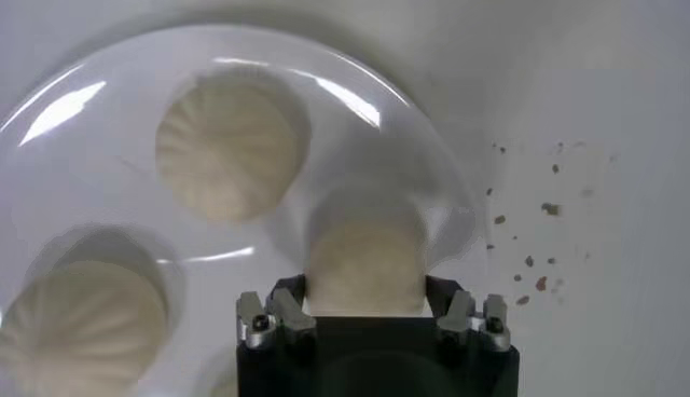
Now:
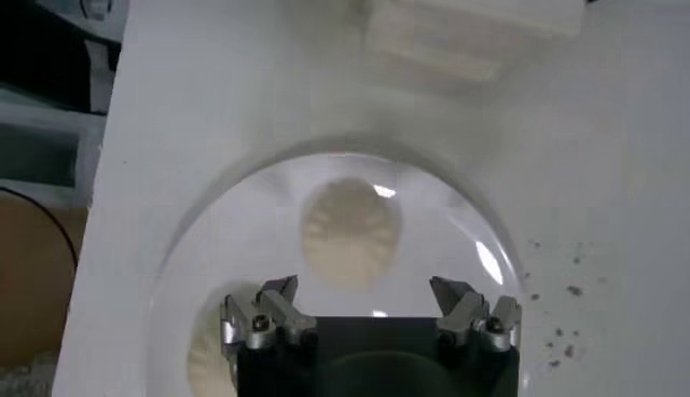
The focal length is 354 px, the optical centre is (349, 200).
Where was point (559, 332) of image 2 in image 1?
[528, 263]
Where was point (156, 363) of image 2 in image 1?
out of view
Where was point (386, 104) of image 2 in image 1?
out of view
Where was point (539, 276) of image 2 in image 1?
[505, 193]
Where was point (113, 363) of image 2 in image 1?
out of view
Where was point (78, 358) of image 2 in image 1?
out of view
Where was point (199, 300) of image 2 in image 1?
[29, 255]
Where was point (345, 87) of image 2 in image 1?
out of view
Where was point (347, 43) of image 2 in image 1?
out of view
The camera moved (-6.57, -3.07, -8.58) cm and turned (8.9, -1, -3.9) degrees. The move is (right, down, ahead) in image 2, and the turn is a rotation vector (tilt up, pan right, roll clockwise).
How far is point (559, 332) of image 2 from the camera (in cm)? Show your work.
Same point in image 1: (528, 263)
Lens distortion: small
Without the rotation = (528, 263) rotated by (-8.9, 1, 3.9) degrees = (537, 336)
Parallax in x = 537 - 559 = -22 px
Pixels from centre = 537 - 349 = 188 px
Depth = (focal length * move right - pixels from centre * move ahead) / parallax = (354 * (-6.57) - 188 * (-8.58)) / (-22) = (-2325.78 - (-1613.04)) / (-22) = -712.74 / (-22) = 32.4 cm
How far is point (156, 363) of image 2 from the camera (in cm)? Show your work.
Same point in image 1: out of view, so can't triangulate
Depth by eye: about 27.4 cm
